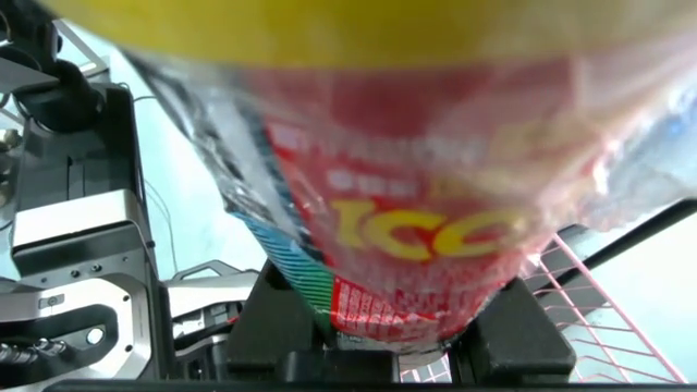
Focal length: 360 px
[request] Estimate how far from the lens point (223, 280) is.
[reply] around 35.5 inches
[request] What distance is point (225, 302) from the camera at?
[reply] around 34.3 inches
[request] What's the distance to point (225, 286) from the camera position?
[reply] around 34.9 inches
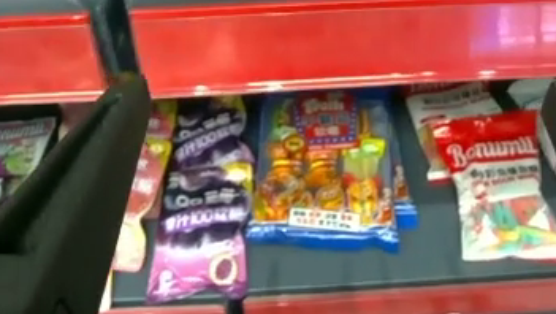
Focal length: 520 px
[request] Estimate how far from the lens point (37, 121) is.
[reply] around 23.4 inches
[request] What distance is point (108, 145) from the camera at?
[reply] around 4.1 inches
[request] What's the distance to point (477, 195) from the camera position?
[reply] around 19.0 inches
